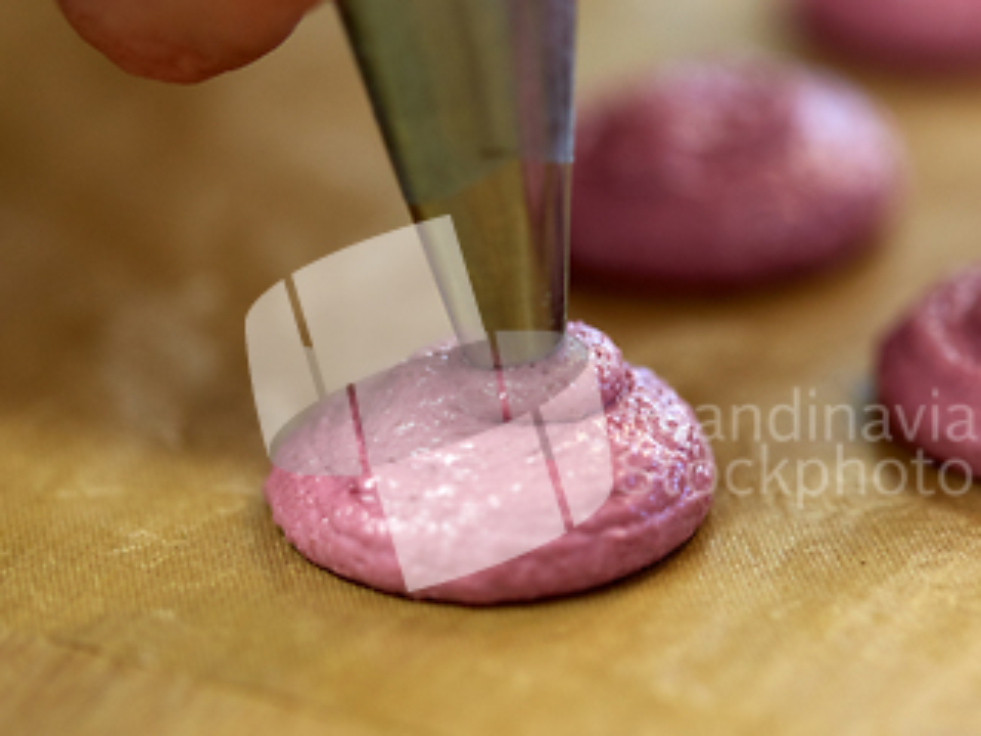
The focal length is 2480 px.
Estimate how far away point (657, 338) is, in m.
0.271
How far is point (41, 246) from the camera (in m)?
0.281
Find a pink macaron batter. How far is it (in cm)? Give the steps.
Pixel: (498, 470)
Opposite edges: (268, 492), (712, 464)
Size in the image = sqrt((712 - 268)^2 + (492 - 464)^2) = 445 px
Real size ≈ 4.0 cm
Distance from the camera = focal length * real size / size in the image = 2480 * 4.0 / 445 = 22.3 cm
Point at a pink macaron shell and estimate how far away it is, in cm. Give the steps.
Pixel: (556, 565)
Opposite edges: (295, 547), (712, 464)
Size in the image = sqrt((712 - 295)^2 + (547 - 464)^2) = 425 px
Real size ≈ 3.8 cm
Distance from the camera = focal length * real size / size in the image = 2480 * 3.8 / 425 = 22.2 cm
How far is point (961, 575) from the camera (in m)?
0.222
